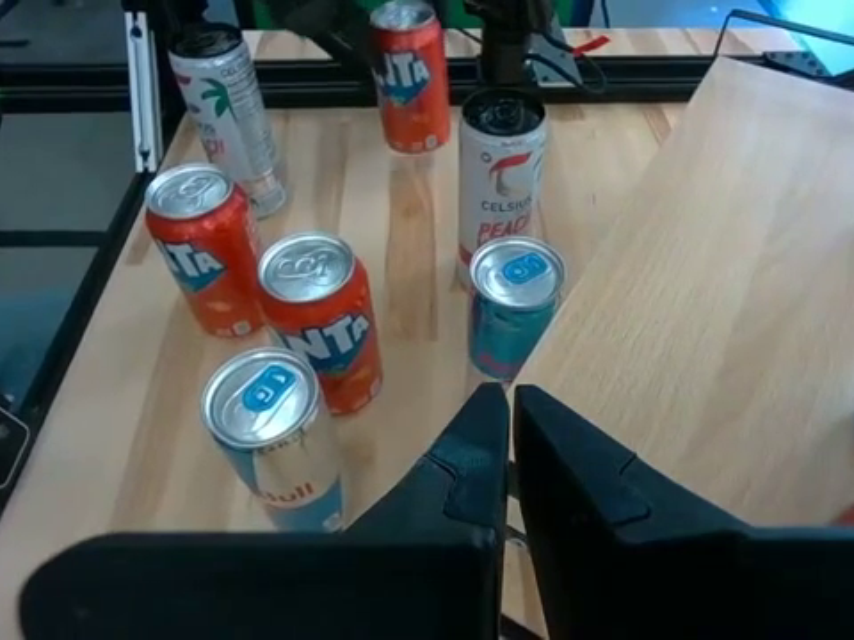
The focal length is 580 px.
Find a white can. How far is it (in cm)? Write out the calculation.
Location: (502, 130)
Edges: (459, 186), (539, 187)
Span in the image = √((539 − 459)² + (187 − 186)²) = 80 px
Physical span ≈ 5.4 cm
Distance from the camera = focal length × physical span ÷ span in the image = 580 × 5.4 ÷ 80 = 39.1 cm
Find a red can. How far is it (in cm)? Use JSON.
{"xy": [198, 219], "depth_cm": 35.6}
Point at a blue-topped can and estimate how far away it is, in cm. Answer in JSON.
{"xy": [262, 399], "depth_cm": 26.0}
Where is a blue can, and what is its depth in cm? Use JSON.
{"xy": [515, 265], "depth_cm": 31.4}
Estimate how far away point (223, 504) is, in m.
0.362
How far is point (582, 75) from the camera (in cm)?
66.6
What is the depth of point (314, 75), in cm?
67.0
